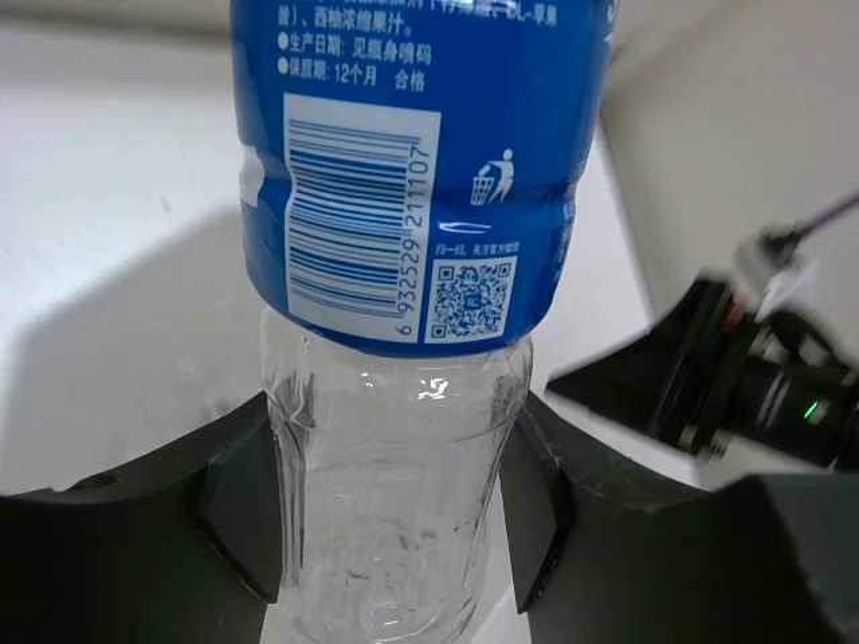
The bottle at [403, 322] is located 0.07m from the end effector's fingertips.
